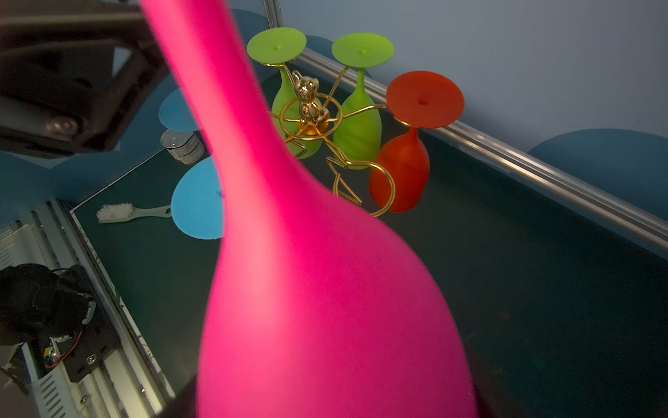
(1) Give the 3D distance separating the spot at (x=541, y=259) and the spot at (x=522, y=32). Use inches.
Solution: 15.2 inches or so.
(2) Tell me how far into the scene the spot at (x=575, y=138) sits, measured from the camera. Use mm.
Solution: Roughly 433 millimeters.
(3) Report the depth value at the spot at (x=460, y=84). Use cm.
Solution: About 50.7 centimeters from the camera.
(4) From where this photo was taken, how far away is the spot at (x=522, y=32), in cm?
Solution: The spot at (x=522, y=32) sits about 38.9 centimeters away.
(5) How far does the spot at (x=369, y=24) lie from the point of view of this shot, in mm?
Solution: Close to 558 millimeters.
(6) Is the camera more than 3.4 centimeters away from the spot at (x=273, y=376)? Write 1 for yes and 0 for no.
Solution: 1
